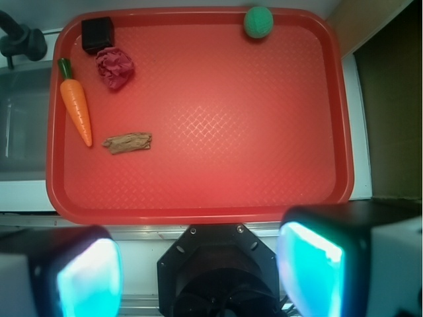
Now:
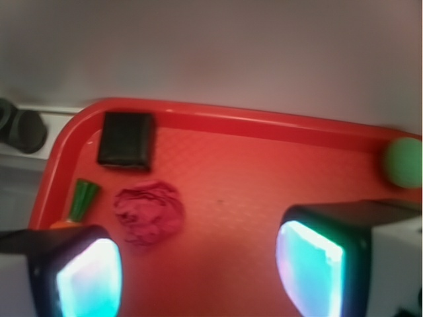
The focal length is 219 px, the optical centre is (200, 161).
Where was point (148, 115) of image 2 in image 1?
[107, 18]
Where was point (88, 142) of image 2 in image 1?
[74, 44]
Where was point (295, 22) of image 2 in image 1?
out of view
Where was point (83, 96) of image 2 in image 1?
[67, 17]
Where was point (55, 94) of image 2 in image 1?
[50, 19]
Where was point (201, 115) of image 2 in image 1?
[137, 15]
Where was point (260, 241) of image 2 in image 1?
[179, 77]
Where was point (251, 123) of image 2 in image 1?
[167, 15]
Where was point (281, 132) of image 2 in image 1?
[185, 18]
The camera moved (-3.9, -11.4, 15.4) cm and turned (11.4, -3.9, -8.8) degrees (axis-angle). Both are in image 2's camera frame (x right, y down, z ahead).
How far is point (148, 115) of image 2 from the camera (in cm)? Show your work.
Match in image 1: (107, 18)
Lens distortion: too large to triangulate
Depth by eye ≈ 17.0 cm
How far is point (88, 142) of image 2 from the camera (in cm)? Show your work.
Match in image 1: (74, 44)
Lens distortion: too large to triangulate
Depth by eye ≈ 18.7 cm
